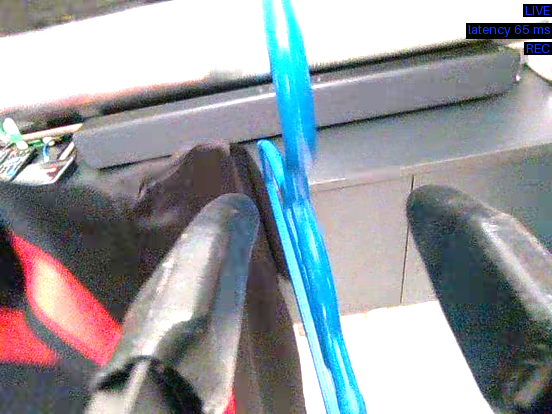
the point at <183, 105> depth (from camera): 62.5 cm
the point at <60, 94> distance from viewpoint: 66.2 cm
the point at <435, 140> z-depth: 53.8 cm
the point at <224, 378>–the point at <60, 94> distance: 76.1 cm
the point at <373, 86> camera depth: 59.3 cm
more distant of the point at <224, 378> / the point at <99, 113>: The point at <99, 113>
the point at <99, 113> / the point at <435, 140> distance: 61.8 cm
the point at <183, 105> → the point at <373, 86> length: 33.4 cm
